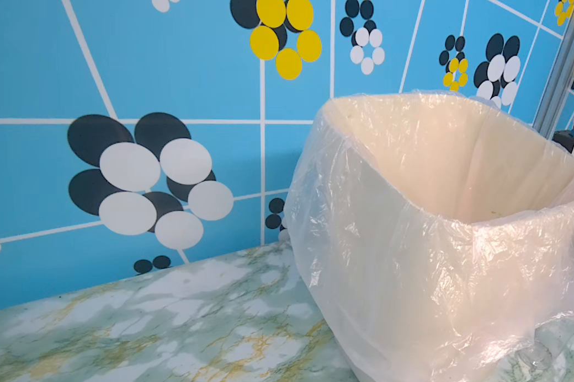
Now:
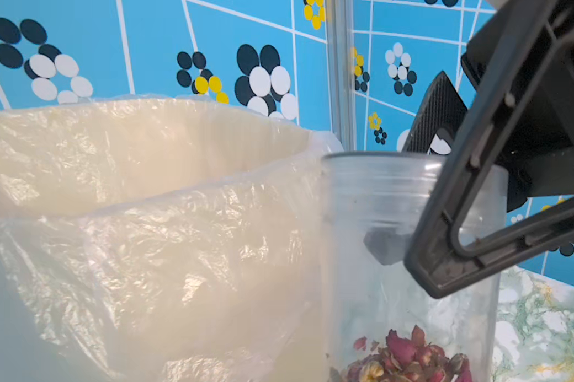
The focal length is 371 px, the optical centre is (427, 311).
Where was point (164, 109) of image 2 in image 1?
[457, 106]
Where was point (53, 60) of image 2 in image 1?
[369, 33]
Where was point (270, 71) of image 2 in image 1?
[506, 60]
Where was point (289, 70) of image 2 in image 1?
[522, 60]
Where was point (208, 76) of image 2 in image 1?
[461, 58]
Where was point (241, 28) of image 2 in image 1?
[500, 18]
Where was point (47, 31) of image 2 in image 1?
[374, 10]
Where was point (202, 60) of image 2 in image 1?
[462, 44]
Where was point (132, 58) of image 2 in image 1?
[417, 36]
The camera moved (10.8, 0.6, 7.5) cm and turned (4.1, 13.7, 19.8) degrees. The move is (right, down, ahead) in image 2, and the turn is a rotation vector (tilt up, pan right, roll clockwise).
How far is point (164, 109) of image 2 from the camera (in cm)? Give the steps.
Match in image 1: (457, 106)
Lens distortion: small, but non-square pixels can throw off triangulation
Depth by eye ~ 33.7 cm
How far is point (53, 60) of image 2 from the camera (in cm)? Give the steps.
Match in image 1: (369, 33)
Lens distortion: small, but non-square pixels can throw off triangulation
Depth by eye ~ 41.3 cm
